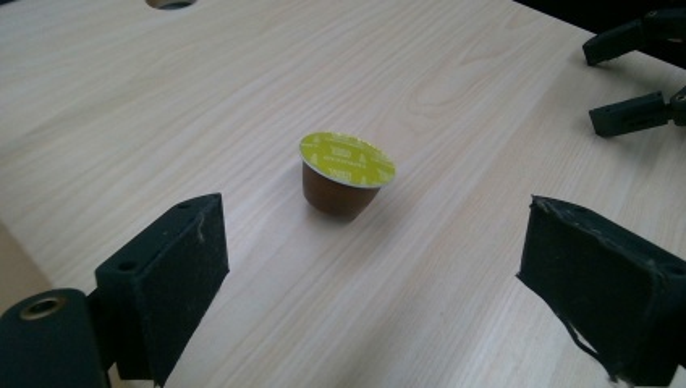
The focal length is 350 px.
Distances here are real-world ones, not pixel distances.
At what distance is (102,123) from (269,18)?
17.3 cm

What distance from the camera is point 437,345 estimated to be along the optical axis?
0.557 ft

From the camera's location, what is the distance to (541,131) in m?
0.265

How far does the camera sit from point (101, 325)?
0.199 feet

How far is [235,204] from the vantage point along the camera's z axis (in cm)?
20.8

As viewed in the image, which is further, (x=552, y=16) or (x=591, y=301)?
(x=552, y=16)

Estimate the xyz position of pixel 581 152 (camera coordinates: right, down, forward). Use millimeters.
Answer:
(175, -30, 255)

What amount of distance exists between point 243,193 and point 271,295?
0.066m

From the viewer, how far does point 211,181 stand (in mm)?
216

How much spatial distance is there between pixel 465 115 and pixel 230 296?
0.209 metres

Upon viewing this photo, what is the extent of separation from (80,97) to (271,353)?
229 millimetres

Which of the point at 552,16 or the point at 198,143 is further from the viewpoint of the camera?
the point at 552,16

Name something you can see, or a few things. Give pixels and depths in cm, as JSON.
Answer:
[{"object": "capsule", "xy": [345, 172], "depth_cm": 18.1}]

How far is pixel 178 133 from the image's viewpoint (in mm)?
236

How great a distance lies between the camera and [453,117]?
26.6cm

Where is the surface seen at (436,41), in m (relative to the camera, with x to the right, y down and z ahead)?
(0.086, -0.142, 0.325)

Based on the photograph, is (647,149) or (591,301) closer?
(591,301)

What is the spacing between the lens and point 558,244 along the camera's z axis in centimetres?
8.0
